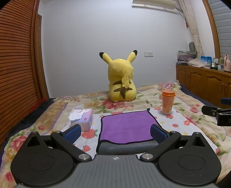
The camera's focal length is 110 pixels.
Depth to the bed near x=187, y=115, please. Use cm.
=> 54.8 cm
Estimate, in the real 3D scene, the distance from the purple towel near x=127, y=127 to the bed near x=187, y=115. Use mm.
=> 391 mm
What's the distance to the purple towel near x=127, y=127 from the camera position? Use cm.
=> 49.5 cm
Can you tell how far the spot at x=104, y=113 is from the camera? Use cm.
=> 66.5 cm
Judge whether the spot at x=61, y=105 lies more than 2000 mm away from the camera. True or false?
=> false
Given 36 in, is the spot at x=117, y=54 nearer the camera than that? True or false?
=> false
